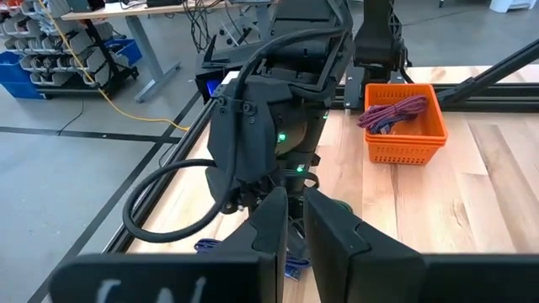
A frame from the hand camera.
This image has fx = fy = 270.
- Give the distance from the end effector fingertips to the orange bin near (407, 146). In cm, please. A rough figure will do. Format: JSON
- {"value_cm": 36}
